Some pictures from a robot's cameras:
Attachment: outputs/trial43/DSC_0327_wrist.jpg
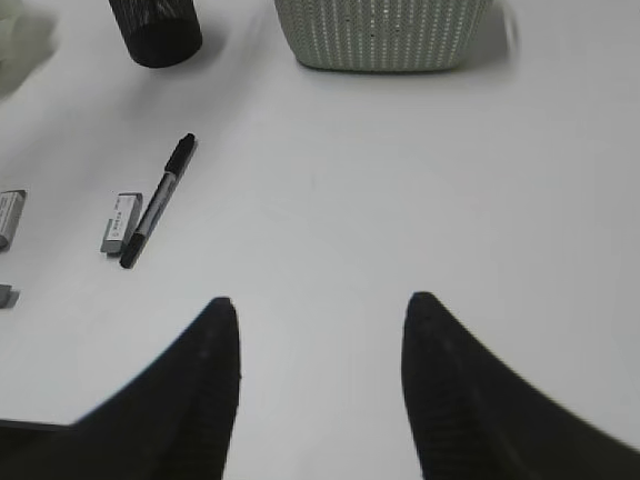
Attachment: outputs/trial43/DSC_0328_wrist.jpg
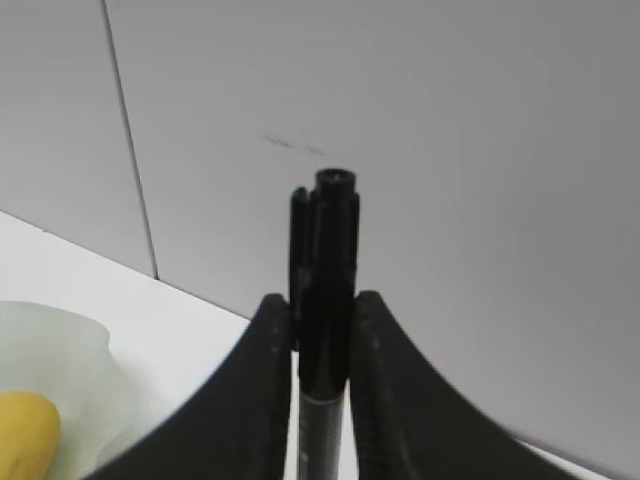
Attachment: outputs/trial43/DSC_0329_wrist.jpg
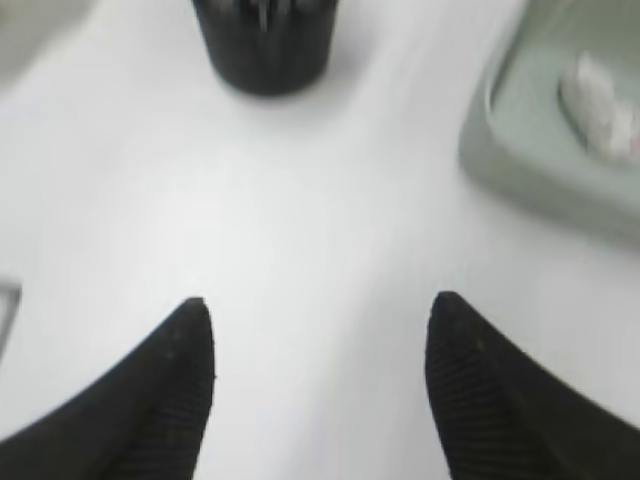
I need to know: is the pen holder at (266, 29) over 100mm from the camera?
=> Yes.
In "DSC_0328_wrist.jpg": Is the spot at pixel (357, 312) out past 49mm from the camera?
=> Yes.
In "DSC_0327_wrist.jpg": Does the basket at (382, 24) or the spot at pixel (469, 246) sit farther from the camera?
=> The basket at (382, 24).
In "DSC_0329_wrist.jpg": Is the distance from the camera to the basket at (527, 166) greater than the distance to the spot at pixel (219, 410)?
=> No.
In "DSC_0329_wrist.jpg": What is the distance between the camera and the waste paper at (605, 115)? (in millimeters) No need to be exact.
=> I'd say 319mm.
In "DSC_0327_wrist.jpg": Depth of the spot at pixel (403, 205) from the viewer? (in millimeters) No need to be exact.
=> It's roughly 415mm from the lens.
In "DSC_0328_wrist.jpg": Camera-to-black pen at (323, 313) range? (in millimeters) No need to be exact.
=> 109mm, roughly.
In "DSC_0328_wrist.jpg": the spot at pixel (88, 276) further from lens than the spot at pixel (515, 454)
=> Yes.
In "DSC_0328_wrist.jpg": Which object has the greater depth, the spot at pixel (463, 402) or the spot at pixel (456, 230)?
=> I'd go with the spot at pixel (456, 230).
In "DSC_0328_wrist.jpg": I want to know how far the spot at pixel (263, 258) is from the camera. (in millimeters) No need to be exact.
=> Looks like 358mm.
